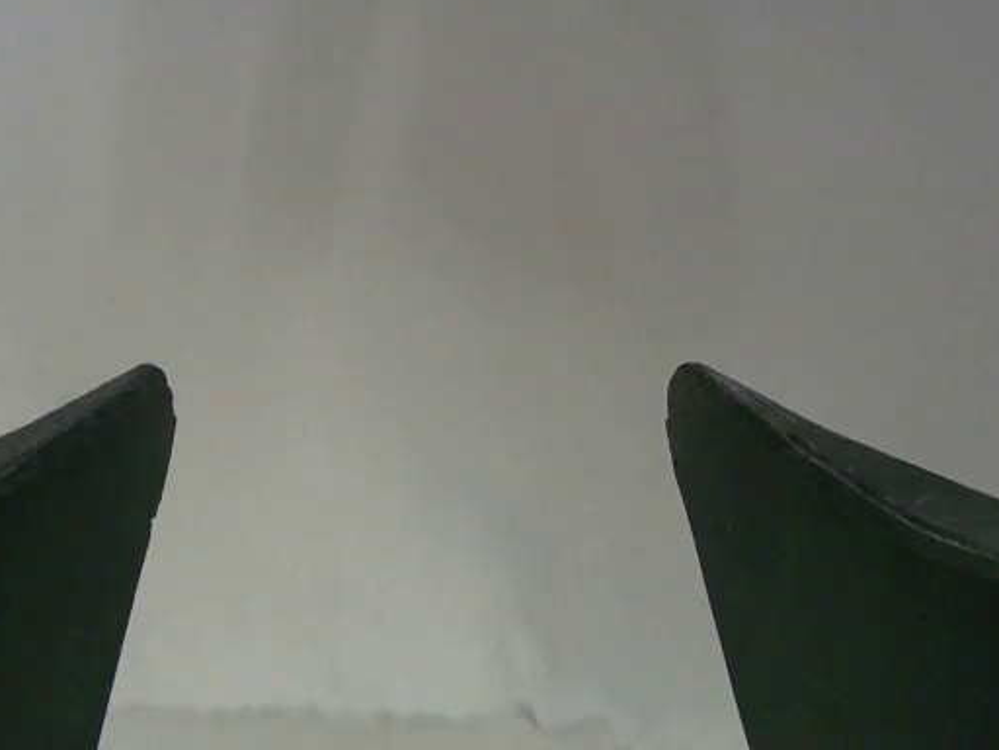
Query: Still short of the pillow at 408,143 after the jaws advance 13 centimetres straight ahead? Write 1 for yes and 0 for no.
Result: 1
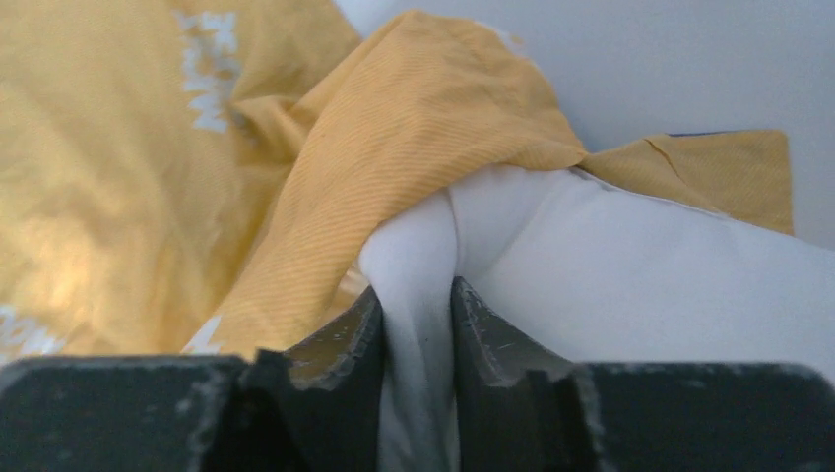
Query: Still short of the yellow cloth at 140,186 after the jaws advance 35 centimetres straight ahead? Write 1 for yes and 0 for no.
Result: 0
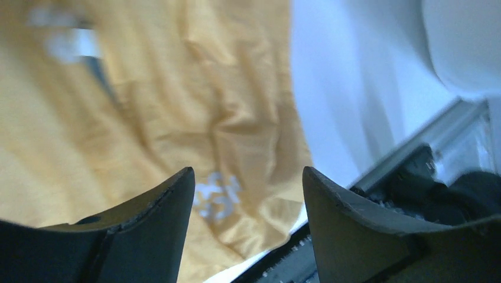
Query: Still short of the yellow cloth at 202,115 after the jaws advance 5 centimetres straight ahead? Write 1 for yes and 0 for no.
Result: 1
